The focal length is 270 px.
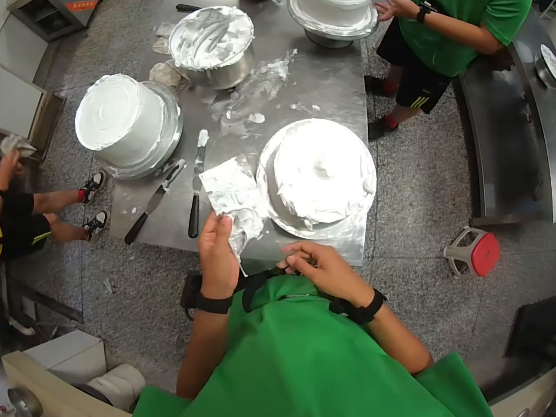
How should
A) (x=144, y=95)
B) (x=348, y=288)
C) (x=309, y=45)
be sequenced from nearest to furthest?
(x=348, y=288) < (x=144, y=95) < (x=309, y=45)

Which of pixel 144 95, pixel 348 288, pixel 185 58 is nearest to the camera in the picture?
pixel 348 288

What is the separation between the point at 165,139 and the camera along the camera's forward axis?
2.027 ft

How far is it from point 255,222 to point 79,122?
1.677 feet

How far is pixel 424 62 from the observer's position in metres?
0.80

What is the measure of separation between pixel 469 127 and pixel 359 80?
49.29 inches

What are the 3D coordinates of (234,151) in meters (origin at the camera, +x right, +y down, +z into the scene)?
(-0.122, -0.162, 0.743)

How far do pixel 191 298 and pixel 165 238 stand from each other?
35.8 centimetres

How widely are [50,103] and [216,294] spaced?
2120 millimetres

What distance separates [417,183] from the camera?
1471mm

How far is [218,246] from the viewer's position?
415mm

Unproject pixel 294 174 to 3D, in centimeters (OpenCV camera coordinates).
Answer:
(3.3, -6.6, 52.7)

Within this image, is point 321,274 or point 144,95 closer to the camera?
point 321,274

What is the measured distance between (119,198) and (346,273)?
69.6 centimetres

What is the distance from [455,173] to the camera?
4.795 feet

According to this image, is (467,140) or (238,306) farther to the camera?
(467,140)

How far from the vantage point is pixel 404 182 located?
148.0 cm

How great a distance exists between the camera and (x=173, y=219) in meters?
0.73

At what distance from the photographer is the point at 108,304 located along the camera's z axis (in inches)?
54.74

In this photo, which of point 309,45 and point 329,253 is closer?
point 329,253

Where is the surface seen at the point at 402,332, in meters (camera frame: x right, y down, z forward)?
(0.216, 0.209, 0.382)

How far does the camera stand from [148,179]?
0.74 metres

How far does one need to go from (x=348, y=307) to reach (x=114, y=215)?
2.364 ft
